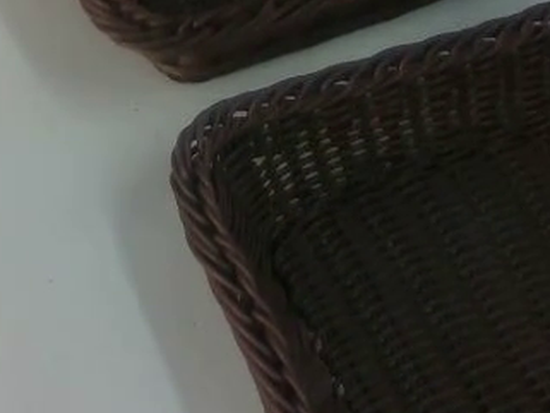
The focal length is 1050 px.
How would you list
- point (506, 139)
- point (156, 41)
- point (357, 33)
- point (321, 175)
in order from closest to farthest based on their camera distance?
1. point (156, 41)
2. point (321, 175)
3. point (506, 139)
4. point (357, 33)

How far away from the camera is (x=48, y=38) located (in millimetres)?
497

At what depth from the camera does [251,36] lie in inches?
16.96

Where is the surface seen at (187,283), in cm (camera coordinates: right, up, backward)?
(-3.7, -3.2, -44.1)

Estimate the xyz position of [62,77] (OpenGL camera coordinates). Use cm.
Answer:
(-9.8, 5.9, -48.6)

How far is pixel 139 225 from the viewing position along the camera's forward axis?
17.80 inches

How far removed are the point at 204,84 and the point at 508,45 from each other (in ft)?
0.459

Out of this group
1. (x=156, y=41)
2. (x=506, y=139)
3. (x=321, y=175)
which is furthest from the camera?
(x=506, y=139)

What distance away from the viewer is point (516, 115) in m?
0.471

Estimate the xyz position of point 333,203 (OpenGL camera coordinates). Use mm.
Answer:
(25, 1, -450)

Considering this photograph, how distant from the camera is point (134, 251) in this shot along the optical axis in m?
0.446

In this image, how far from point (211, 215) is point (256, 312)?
42 millimetres

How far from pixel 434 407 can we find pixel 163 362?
10.9 centimetres

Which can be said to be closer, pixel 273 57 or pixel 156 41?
pixel 156 41

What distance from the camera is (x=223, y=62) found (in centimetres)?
47.4

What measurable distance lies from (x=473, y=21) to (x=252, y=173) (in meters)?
0.167

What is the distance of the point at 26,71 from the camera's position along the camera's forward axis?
1.597 ft

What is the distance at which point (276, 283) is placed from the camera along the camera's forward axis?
42.7 cm

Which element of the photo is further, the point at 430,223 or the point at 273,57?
the point at 273,57

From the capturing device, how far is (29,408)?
408mm

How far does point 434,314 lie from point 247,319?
0.098 meters

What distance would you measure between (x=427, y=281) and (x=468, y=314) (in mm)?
22
